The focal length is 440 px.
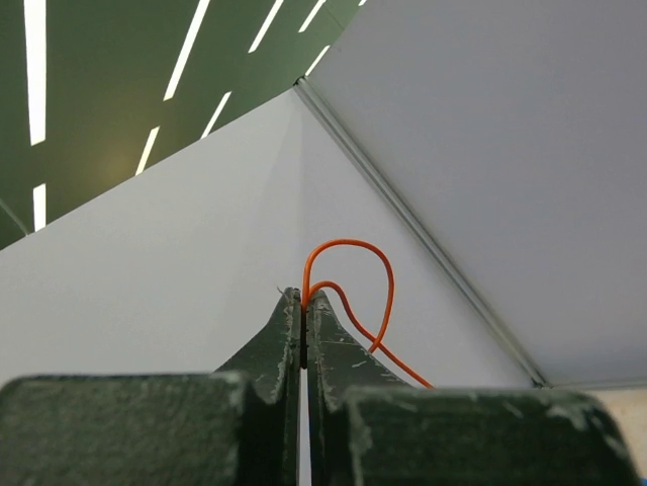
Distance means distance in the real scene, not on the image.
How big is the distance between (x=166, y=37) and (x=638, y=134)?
270.2cm

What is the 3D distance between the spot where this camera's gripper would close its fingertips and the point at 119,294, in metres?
0.625

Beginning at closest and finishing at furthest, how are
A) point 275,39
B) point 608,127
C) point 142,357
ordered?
point 142,357
point 608,127
point 275,39

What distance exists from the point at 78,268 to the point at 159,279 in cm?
12.4

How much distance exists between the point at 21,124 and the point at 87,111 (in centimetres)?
40.8

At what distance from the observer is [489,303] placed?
1.088 meters

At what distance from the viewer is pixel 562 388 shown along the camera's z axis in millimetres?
1048

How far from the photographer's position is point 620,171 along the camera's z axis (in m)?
0.756

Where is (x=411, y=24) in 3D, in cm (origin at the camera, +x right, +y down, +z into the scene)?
(16.6, -41.0, 82.5)

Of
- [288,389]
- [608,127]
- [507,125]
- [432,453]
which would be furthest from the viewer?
[507,125]

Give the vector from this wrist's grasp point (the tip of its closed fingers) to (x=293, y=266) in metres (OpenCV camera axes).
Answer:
(-0.054, 0.028, 0.721)

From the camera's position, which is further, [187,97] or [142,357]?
[187,97]

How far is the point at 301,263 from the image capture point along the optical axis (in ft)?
2.893

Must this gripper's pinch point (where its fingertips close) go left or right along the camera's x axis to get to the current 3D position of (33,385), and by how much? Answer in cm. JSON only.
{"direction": "left", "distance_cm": 1.7}

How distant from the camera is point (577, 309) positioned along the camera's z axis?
3.122ft

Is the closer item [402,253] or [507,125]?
[507,125]

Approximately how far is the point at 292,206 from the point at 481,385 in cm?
60.6

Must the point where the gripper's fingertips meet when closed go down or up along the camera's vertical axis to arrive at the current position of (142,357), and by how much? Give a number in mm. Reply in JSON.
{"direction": "down", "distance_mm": 160}

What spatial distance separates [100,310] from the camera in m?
0.661

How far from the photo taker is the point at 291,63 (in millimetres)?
4017

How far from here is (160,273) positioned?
72.7 cm

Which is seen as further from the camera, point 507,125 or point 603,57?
point 507,125

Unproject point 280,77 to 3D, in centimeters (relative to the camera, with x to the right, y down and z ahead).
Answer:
(-40.6, -154.9, 407.1)

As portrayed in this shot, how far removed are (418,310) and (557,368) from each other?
38.9 centimetres

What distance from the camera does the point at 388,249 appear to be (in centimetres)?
101.9

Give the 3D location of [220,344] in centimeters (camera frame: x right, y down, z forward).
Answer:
(-17.7, 17.4, 74.3)

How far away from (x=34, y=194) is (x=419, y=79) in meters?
2.876
